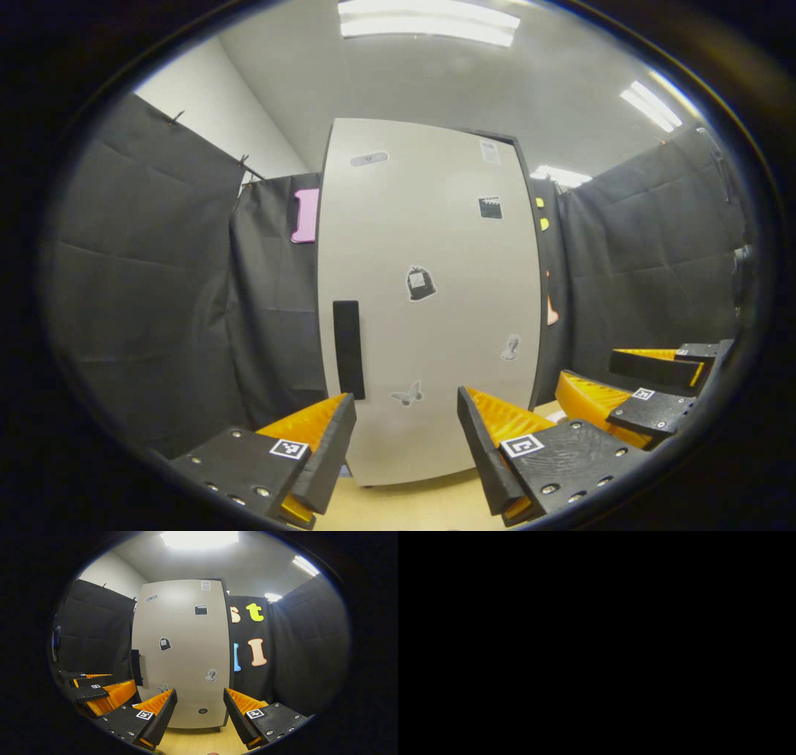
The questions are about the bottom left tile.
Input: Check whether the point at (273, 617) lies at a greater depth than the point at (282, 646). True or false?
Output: true
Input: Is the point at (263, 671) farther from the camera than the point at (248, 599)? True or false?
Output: false
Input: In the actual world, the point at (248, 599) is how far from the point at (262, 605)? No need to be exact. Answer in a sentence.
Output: The point at (248, 599) and the point at (262, 605) sit about 20 centimeters from each other.
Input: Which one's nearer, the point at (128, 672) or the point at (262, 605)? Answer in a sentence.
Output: Between the point at (128, 672) and the point at (262, 605), the one more in the foreground is the point at (128, 672).
